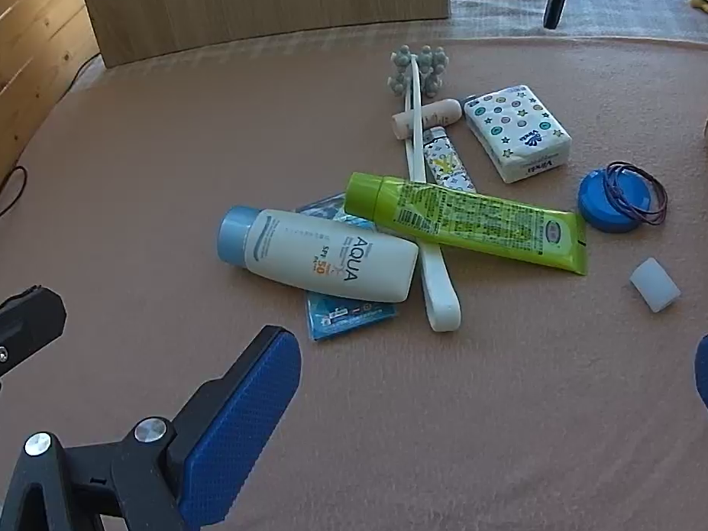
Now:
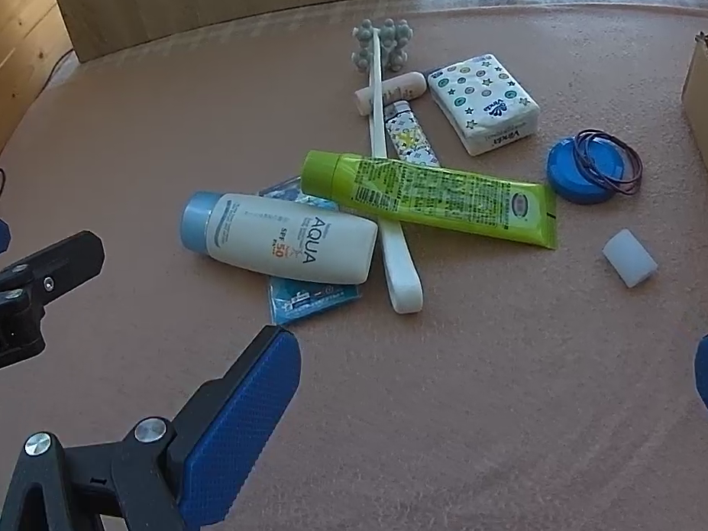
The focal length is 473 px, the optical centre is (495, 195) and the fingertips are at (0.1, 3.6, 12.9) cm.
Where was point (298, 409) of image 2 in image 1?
[330, 420]
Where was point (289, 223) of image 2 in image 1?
[331, 241]
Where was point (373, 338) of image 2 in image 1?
[409, 354]
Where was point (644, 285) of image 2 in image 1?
[667, 310]
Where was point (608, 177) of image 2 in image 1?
[635, 208]
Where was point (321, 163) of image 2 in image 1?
[364, 185]
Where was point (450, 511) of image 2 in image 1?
[481, 520]
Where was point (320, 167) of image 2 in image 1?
[363, 189]
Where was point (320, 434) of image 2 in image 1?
[354, 445]
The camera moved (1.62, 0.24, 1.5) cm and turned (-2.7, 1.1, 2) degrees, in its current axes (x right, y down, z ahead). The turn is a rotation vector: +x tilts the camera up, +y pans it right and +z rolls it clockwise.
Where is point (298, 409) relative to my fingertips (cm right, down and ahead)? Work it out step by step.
Match in image 1: (330, 420)
Lens distortion: too large to triangulate
Estimated depth ~ 22.3 cm
Right of the camera ~ -10.8 cm
Down from the camera ~ 11.7 cm
From the fingertips = (right, down, depth) - fingertips = (-10.8, 11.7, 22.3) - (0.1, 3.6, 12.9) = (-10.9, 8.1, 9.4) cm
If I closed now, would that point be between the fingertips? no
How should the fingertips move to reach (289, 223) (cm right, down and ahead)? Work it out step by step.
Match in image 1: (331, 241)
Lens distortion: too large to triangulate
Estimated depth ~ 25.6 cm
Right of the camera ~ -12.0 cm
Down from the camera ~ 1.6 cm
From the fingertips = (right, down, depth) - fingertips = (-12.0, 1.6, 25.6) - (0.1, 3.6, 12.9) = (-12.1, -2.0, 12.7) cm
If I closed now, would that point be between the fingertips? no
